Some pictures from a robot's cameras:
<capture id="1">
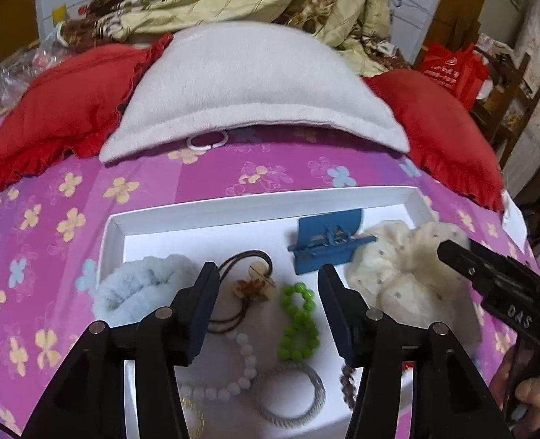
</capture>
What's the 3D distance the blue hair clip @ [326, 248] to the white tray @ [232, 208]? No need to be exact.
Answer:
3 inches
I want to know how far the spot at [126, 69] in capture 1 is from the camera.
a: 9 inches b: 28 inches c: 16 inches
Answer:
a
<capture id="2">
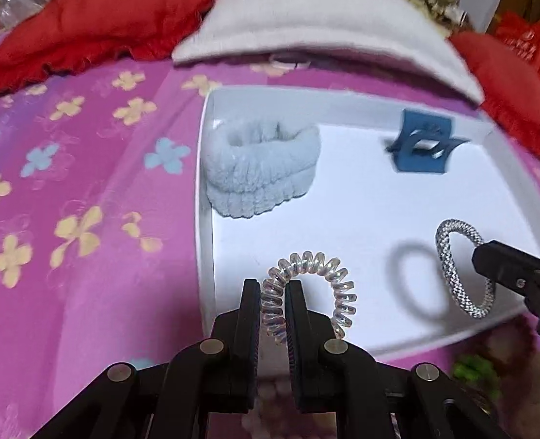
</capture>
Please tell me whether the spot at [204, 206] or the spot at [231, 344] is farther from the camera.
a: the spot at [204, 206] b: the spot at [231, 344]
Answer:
a
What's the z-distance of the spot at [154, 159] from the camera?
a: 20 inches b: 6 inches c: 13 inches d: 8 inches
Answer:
d
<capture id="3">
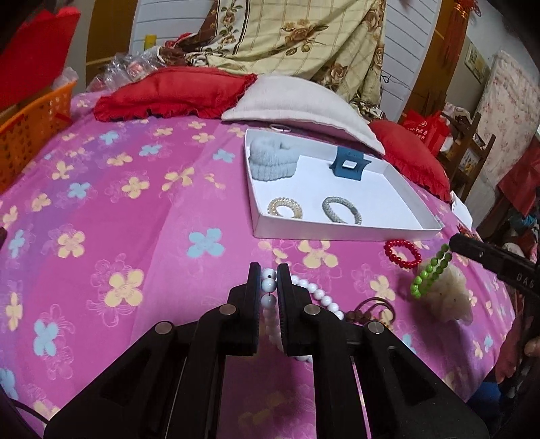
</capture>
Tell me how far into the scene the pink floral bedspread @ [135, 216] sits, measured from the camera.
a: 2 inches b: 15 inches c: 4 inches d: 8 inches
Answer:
d
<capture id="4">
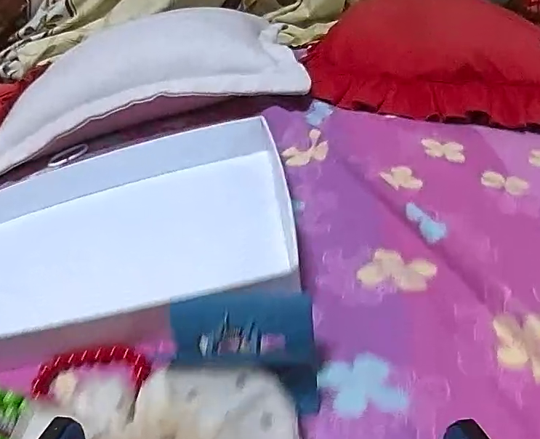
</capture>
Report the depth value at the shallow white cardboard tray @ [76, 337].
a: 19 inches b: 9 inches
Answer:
b
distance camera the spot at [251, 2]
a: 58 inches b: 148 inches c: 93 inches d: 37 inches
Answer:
d
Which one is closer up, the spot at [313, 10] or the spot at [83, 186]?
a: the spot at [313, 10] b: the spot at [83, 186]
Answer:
b
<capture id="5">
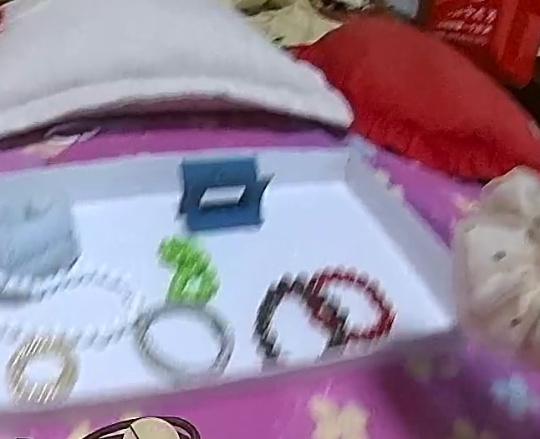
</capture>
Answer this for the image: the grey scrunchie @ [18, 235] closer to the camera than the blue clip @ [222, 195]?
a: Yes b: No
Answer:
a
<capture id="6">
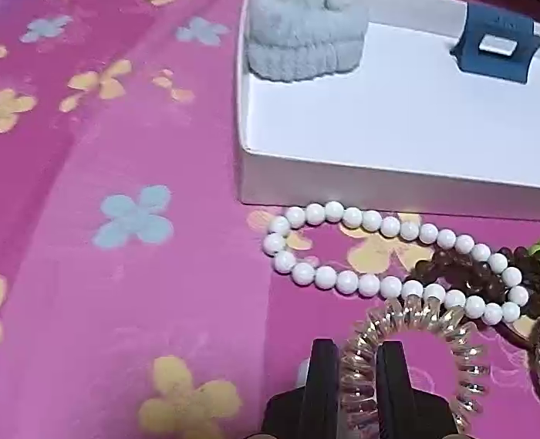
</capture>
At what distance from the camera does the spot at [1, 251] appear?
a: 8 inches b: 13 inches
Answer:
a
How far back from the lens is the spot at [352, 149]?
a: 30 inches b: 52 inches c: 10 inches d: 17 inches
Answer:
c
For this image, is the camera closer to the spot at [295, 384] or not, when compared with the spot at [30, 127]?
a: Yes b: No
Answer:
a
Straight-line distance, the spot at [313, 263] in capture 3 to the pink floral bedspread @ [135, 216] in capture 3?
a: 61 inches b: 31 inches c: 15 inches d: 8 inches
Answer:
d
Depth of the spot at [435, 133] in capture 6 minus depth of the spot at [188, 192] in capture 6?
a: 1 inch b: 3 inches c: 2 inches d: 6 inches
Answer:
c
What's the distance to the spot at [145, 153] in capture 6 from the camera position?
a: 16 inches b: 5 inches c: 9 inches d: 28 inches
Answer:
c
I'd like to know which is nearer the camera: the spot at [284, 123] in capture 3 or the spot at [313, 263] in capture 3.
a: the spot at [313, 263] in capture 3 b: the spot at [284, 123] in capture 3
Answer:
a
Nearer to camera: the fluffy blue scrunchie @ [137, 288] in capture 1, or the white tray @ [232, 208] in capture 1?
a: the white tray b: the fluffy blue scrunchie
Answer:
b
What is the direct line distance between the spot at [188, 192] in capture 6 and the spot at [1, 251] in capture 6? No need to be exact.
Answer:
4 inches
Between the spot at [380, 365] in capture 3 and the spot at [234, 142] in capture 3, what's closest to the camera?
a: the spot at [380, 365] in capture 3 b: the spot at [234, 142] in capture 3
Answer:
a
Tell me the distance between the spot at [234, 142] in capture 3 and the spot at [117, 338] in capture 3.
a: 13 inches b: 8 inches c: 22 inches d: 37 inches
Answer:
a
